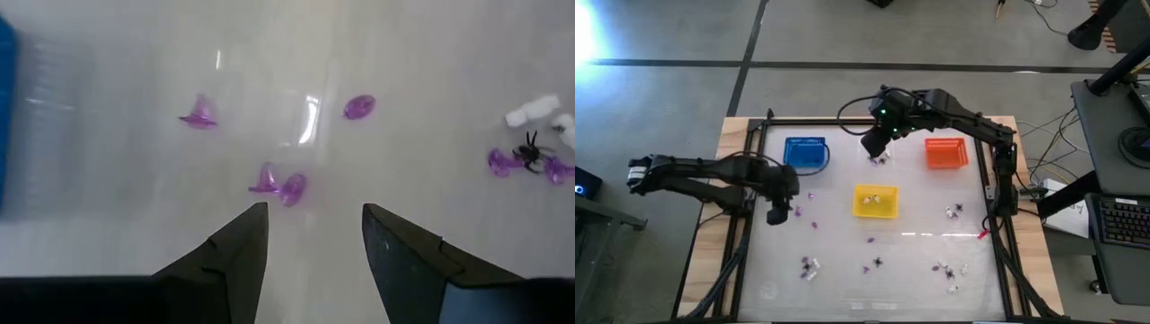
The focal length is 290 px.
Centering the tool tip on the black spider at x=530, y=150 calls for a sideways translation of 18 cm to the right.
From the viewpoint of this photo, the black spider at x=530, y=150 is 23 cm away.
